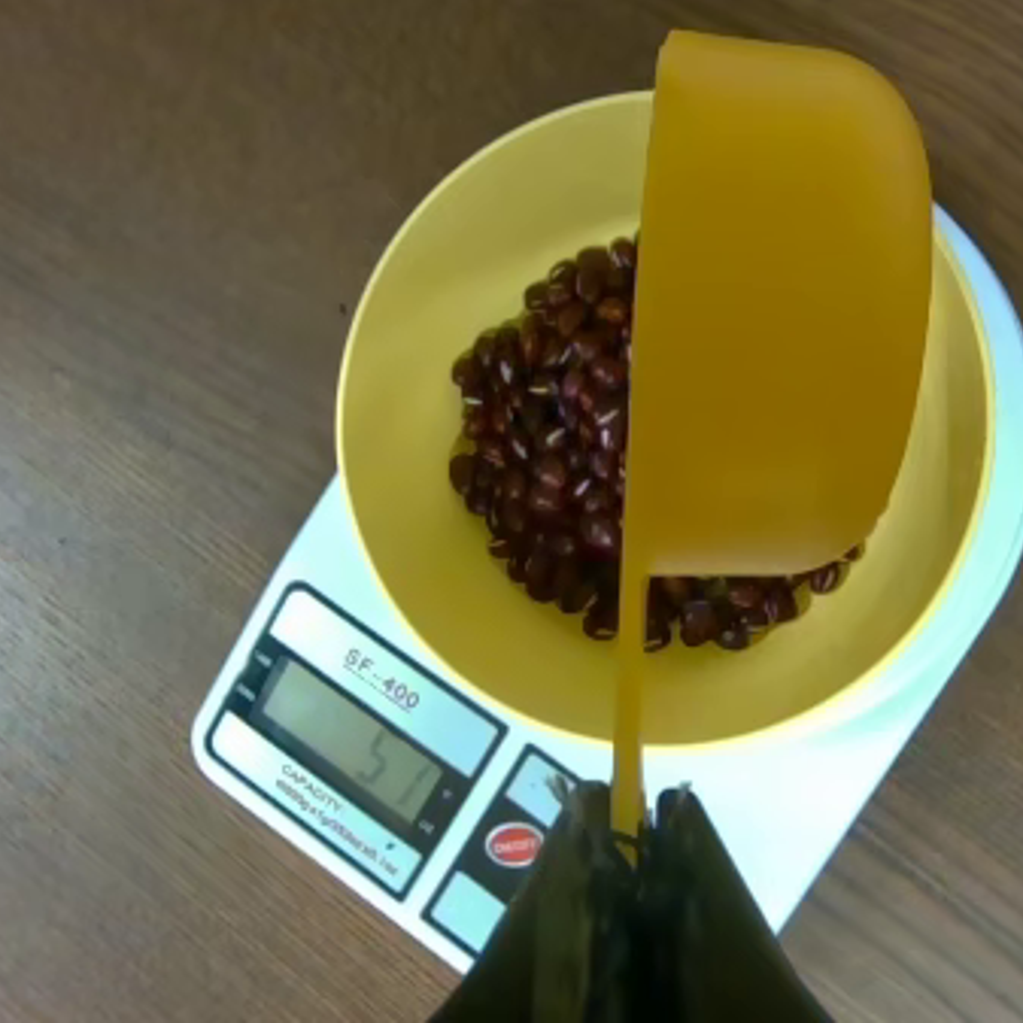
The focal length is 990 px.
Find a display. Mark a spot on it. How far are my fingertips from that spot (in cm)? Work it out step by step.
Where the fingertips would meet: at (645, 837), depth ≈ 9.5 cm
Display: at (308, 705), depth ≈ 25.2 cm
Ahead = object depth − fingertip depth = 25.2 − 9.5 = 15.7 cm
Right of the fingertips ≈ -8.7 cm
Down from the fingertips ≈ 2.4 cm
Total distance = √(ahead² + right² + down²) = √(15.7² + (-8.7)² + 2.4²) = 18.1 cm
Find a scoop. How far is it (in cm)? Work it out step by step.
Position in the image: (787, 189)
Edges: (629, 432), (902, 450)
Size in pixels = √((902 − 629)² + (450 − 432)²) = 274 px
Physical size ≈ 2.8 cm
Distance from the camera = focal length × physical size ÷ size in pixels = 990 × 2.8 ÷ 274 = 10.1 cm
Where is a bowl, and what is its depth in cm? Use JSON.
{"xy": [538, 201], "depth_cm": 20.0}
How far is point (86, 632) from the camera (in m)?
0.284
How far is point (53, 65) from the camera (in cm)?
29.8
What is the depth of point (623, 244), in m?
0.220
